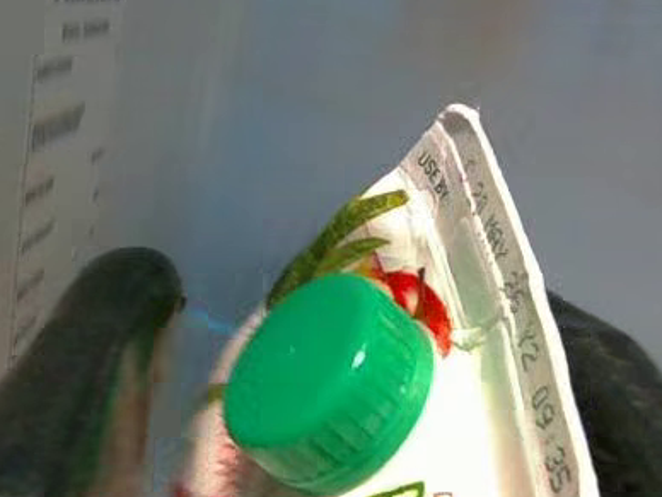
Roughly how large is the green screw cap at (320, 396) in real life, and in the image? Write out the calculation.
Physical span ≈ 2.4 cm
Endpoints: (261, 465), (398, 306)
Span in pixels = √((398 − 261)² + (465 − 306)²) = 210 px
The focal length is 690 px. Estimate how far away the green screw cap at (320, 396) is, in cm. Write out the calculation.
Depth = focal length × physical span / span in pixels = 690 × 2.4 / 210 = 7.9 cm
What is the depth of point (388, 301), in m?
0.08
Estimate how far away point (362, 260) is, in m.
0.10
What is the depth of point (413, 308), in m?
0.09
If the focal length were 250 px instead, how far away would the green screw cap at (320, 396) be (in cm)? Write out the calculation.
Depth = focal length × physical span / span in pixels = 250 × 2.4 / 210 = 2.9 cm
